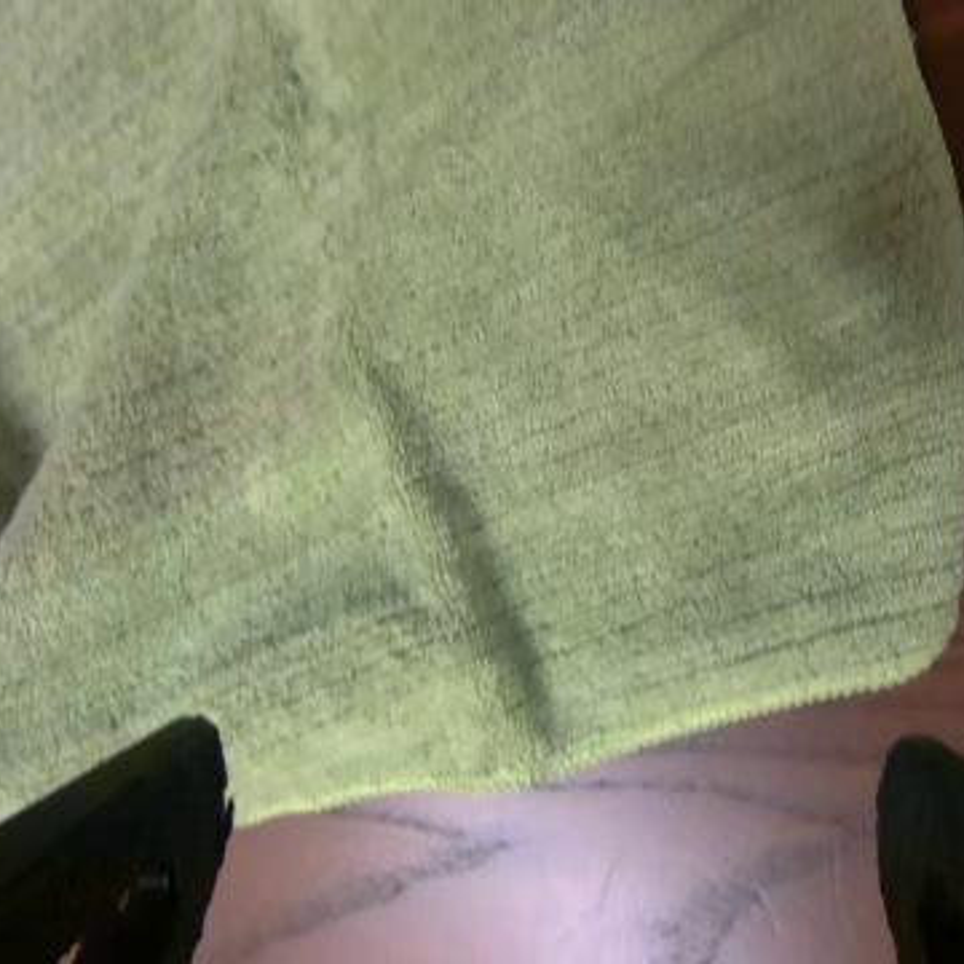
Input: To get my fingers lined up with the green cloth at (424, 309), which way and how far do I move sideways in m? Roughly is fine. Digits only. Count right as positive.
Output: -0.03
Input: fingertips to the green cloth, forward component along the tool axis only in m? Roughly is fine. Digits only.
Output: 0.15
